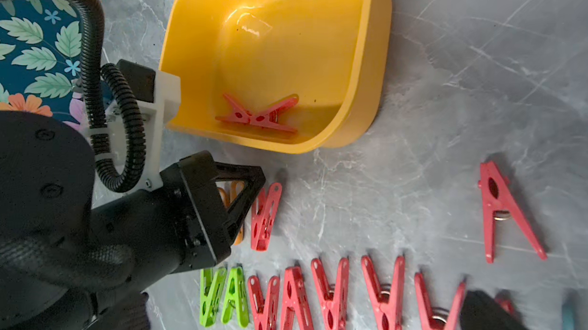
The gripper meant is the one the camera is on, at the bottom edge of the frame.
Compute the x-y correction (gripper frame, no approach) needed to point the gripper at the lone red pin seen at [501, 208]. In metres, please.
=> 0.120 metres right, then 0.036 metres down
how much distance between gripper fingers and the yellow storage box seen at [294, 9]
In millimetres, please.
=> 273 millimetres
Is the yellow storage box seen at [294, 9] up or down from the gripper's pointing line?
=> up
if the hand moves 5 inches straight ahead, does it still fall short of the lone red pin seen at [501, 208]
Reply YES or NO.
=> NO
